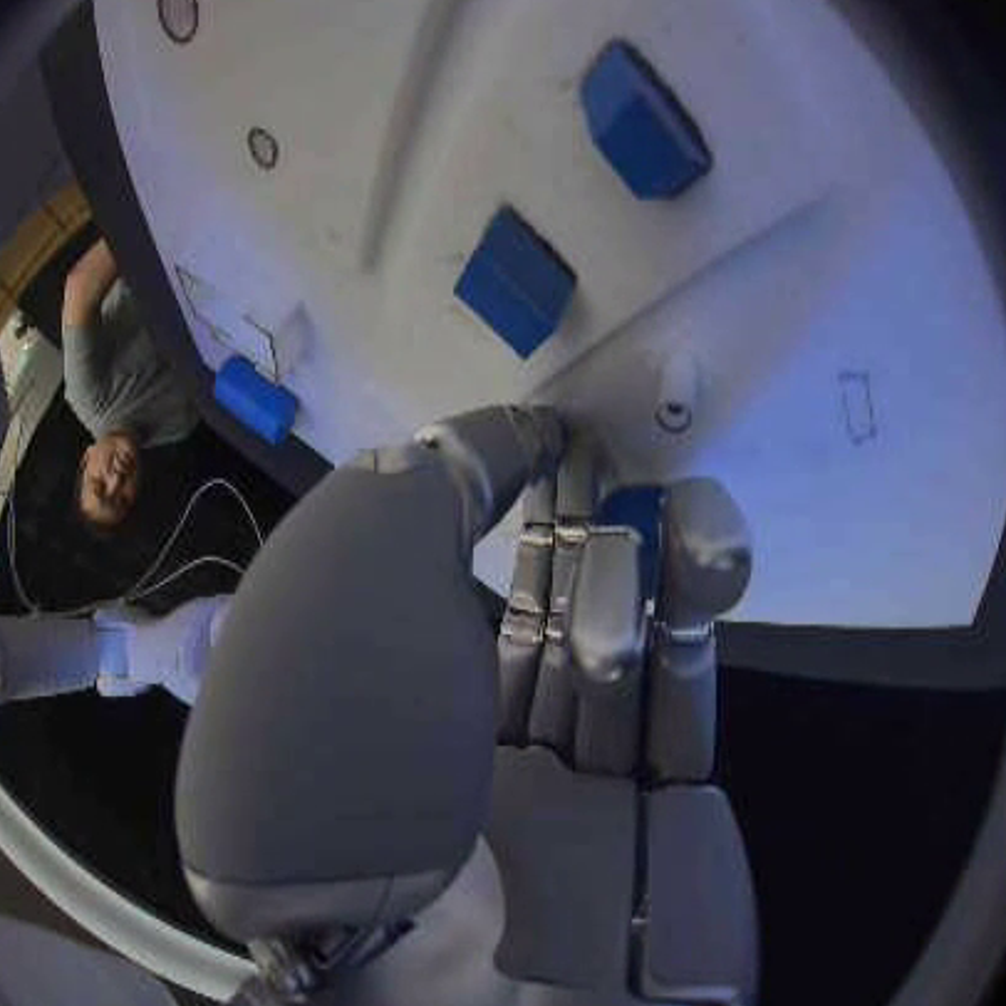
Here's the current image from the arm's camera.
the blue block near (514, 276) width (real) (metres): 0.020
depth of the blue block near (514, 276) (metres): 0.058
